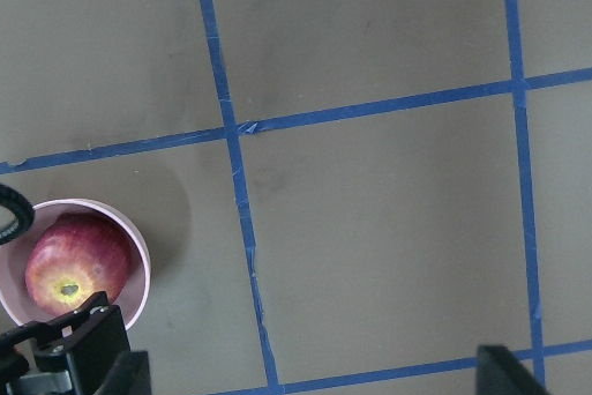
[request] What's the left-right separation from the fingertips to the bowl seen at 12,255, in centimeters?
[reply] Left by 21.8 centimeters.
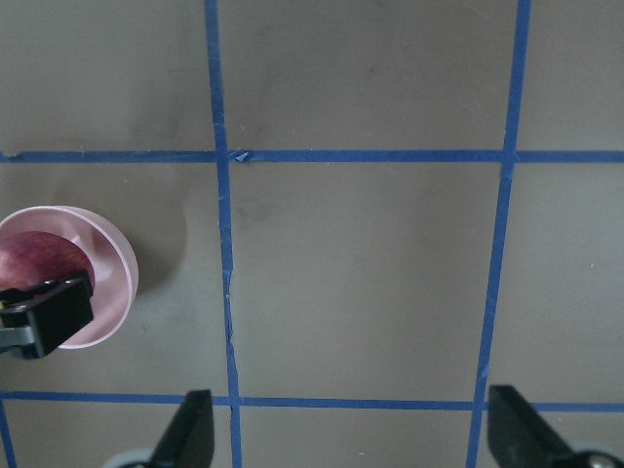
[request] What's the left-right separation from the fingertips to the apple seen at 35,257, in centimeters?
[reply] Left by 21.6 centimeters.
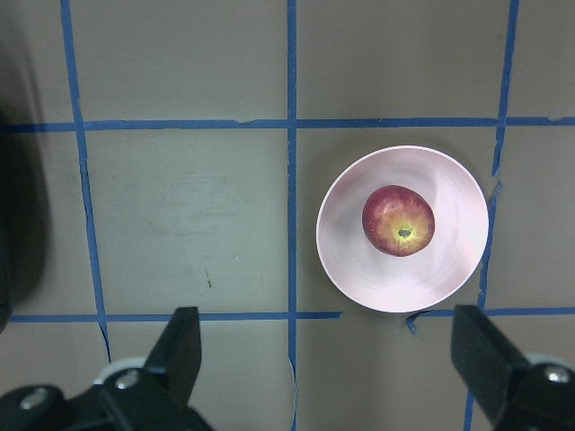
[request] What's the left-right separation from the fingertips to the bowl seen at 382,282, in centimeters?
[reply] Right by 8.7 centimeters.
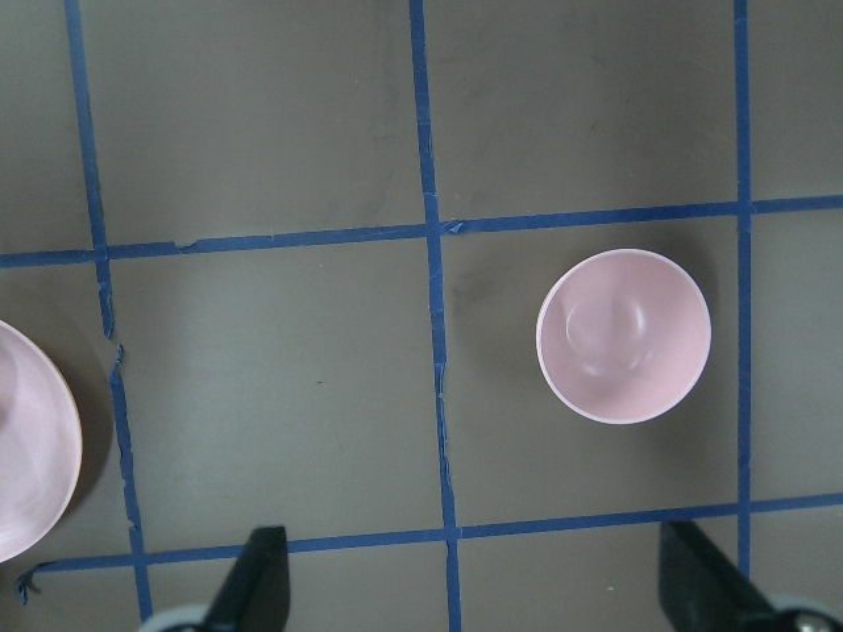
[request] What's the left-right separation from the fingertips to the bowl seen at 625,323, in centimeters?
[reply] Right by 13.6 centimeters.
